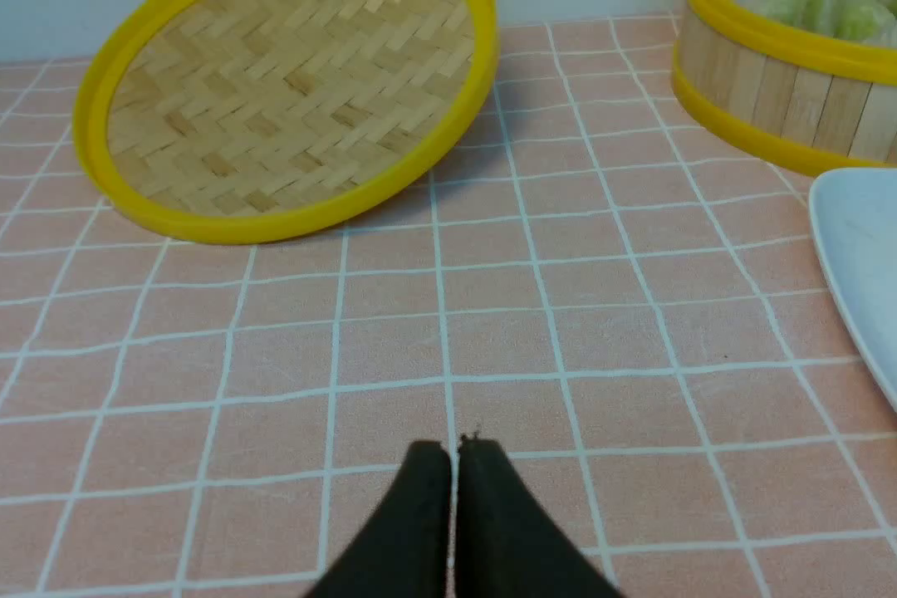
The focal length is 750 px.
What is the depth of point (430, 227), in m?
0.394
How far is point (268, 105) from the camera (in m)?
0.464
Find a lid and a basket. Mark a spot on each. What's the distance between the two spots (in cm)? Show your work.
Lid: at (286, 116), depth ≈ 45.6 cm
Basket: at (800, 103), depth ≈ 39.8 cm
Difference across the image ≈ 28.3 cm
Depth difference = 45.6 - 39.8 = 5.8 cm
Straight-line distance = √(difference across the image² + depth difference²) = √(28.3² + 5.8²) = 28.9 cm
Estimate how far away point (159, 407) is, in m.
0.306
